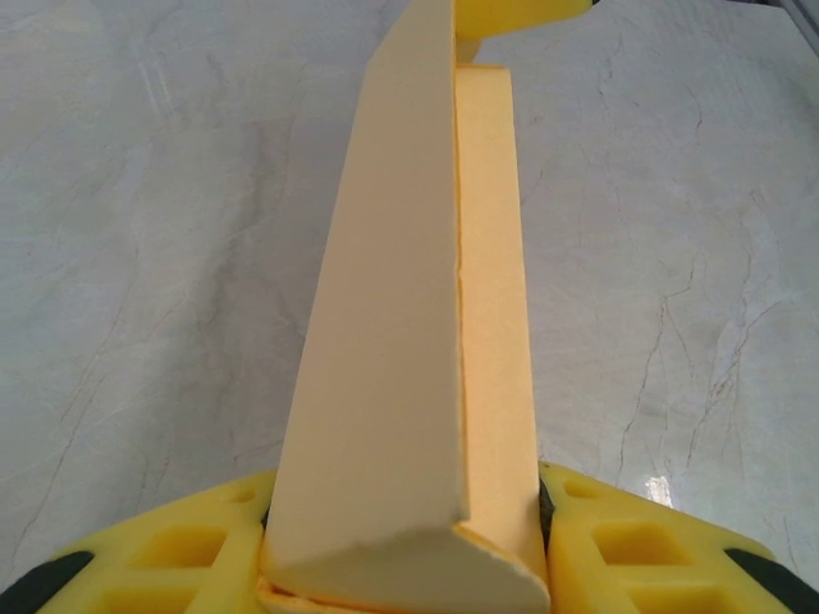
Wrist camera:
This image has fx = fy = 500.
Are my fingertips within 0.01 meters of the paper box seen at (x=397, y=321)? no
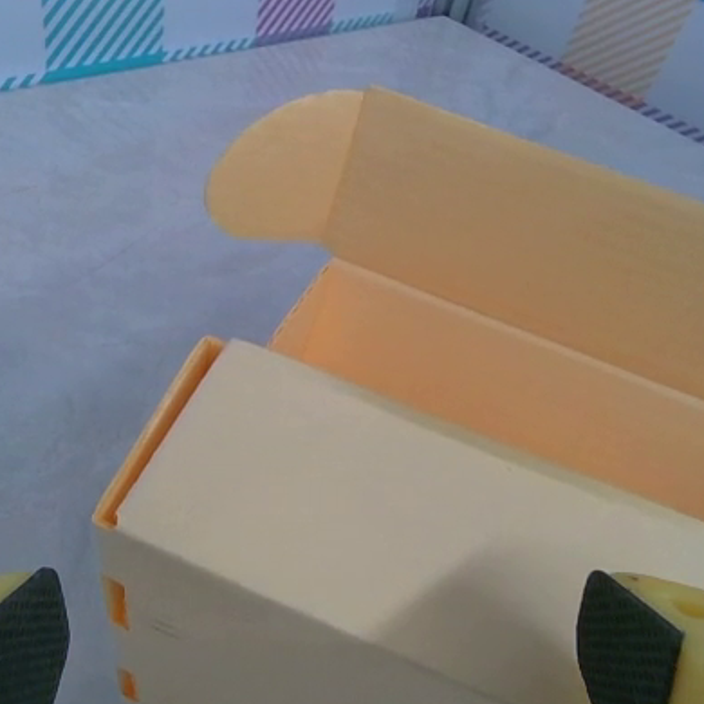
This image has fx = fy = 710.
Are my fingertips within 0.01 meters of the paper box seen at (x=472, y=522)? no
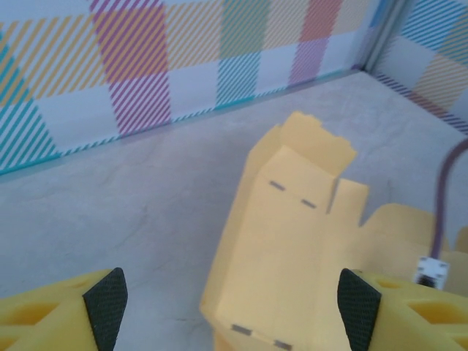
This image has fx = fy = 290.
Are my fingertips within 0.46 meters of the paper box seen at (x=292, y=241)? yes
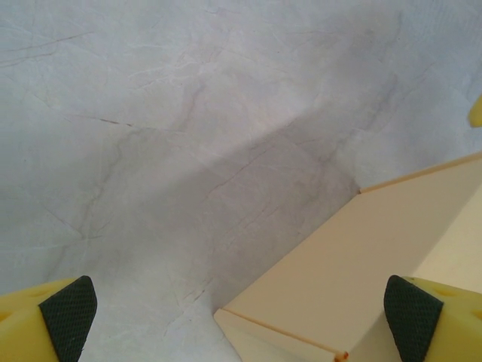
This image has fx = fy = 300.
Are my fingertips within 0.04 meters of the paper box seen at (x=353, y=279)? no
